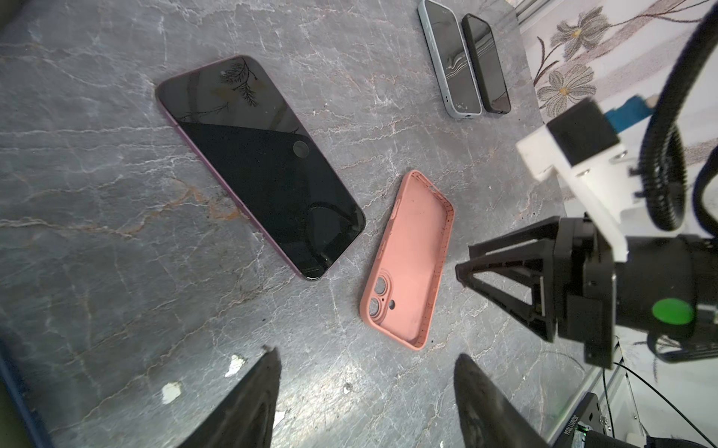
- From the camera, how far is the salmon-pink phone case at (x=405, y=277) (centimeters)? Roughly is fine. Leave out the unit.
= 23
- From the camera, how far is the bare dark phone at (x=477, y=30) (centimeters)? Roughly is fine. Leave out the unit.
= 40
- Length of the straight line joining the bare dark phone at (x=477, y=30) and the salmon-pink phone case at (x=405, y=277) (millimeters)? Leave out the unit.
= 397
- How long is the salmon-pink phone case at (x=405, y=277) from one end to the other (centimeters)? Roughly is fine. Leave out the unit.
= 15
